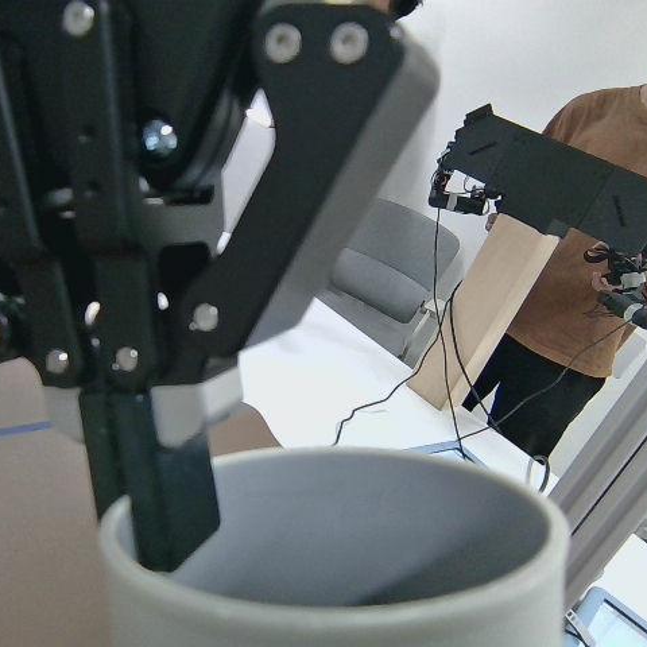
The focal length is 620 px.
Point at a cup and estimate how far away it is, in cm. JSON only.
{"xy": [341, 546], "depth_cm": 17.0}
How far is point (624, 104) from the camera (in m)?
1.471
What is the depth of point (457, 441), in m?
1.111
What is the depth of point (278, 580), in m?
0.169
